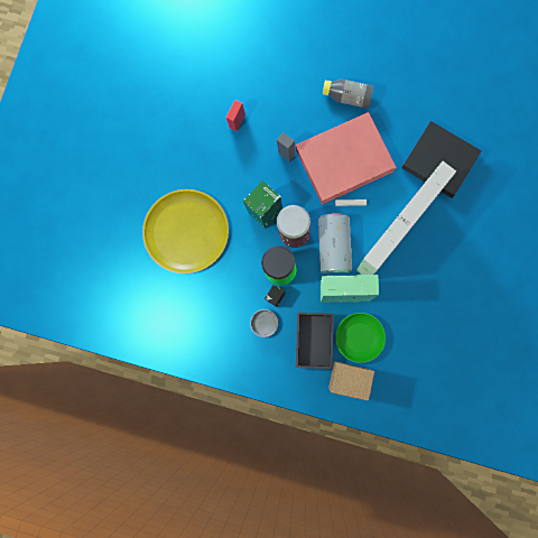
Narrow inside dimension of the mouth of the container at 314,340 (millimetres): 65 millimeters
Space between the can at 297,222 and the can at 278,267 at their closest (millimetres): 20 millimeters
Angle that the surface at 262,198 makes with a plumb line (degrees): 90°
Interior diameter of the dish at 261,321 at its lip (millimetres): 55 millimeters
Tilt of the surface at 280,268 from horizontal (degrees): 0°
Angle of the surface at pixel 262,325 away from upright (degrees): 90°
